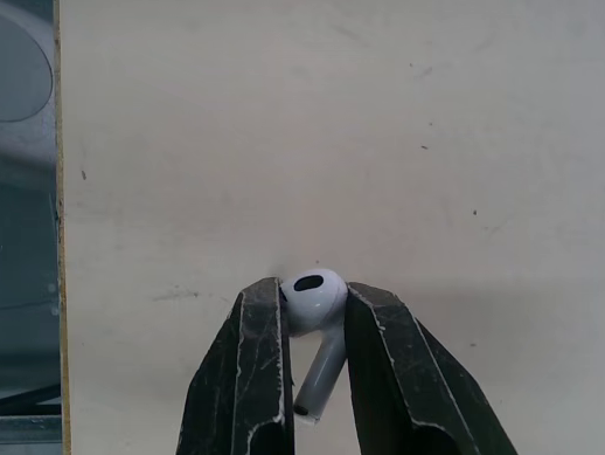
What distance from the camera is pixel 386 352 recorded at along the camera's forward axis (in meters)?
0.071

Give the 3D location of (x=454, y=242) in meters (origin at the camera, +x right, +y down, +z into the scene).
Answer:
(0.033, 0.003, 0.101)

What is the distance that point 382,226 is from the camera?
0.326ft

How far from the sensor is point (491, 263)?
0.332ft

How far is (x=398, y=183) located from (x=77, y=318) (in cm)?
7.5

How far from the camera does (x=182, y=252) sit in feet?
0.318

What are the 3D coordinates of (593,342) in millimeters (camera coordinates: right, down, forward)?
(64, 25, 101)

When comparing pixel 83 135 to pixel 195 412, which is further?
pixel 83 135

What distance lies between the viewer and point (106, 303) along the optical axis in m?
0.095

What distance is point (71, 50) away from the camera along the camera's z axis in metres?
0.098

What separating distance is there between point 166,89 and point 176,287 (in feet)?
0.141

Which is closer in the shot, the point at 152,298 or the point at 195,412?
the point at 195,412

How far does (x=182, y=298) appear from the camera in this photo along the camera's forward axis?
0.314 ft

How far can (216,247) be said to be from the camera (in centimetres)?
9.7

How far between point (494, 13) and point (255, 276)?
8.0cm

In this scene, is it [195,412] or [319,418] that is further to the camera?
[319,418]

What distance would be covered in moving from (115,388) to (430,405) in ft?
0.218

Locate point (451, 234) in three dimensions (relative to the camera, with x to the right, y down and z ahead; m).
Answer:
(0.033, 0.002, 0.101)

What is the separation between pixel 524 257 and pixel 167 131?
83 millimetres

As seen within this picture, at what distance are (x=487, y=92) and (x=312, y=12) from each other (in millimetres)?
43

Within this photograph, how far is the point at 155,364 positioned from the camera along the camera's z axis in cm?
9.4
